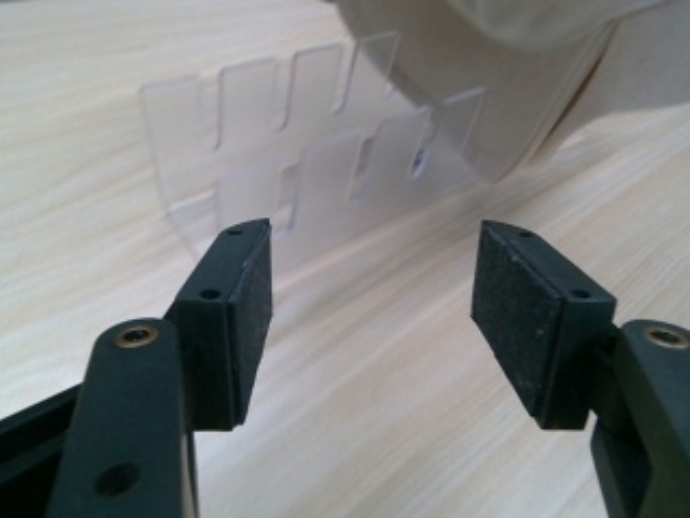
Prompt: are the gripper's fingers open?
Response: yes, there's a gap between the two fingers.

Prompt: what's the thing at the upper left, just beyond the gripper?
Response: it's a clear plastic piece with a row of slots cut into it.

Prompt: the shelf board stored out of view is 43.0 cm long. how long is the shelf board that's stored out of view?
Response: the shelf board is 43.0 cm long.

Prompt: What's the depth of the rack at pixel x=307, y=152 in this frame? Round it.
Response: Somewhere near 17 centimetres.

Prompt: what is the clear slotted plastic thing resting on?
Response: it's resting on a light surface with a wood grain pattern.

